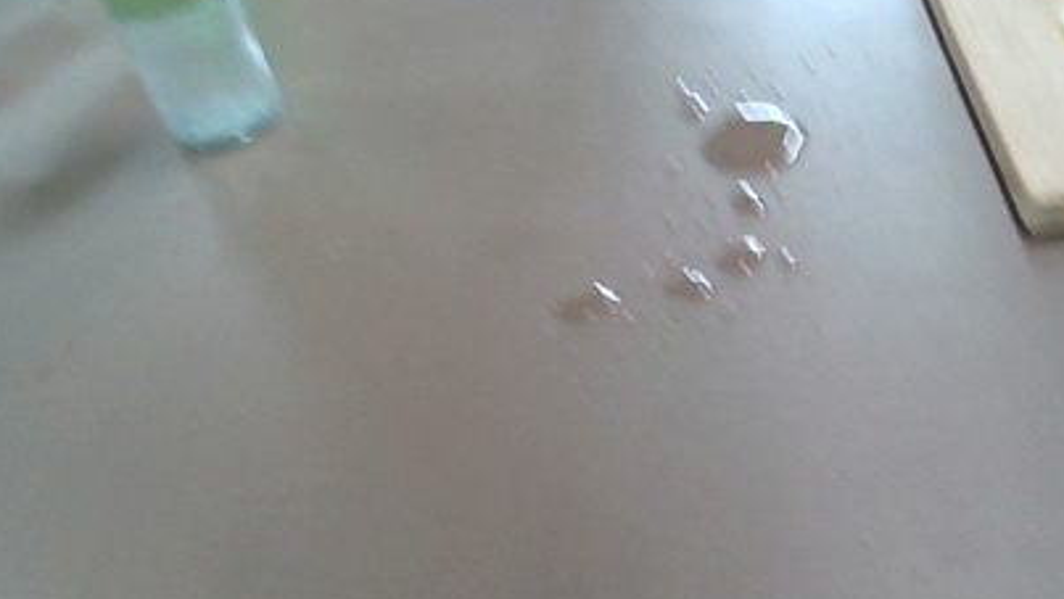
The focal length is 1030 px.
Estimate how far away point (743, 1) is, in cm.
66.3
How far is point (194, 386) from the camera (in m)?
0.464
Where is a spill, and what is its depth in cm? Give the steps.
Location: (759, 138)
Edge pixels: (712, 134), (804, 139)
Apparent span = sqrt((804 - 712)^2 + (139 - 134)^2) = 92 px
Real span ≈ 5.0 cm
Distance = focal length * real span / apparent span = 1030 * 5.0 / 92 = 56.0 cm
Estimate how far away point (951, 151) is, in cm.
50.4
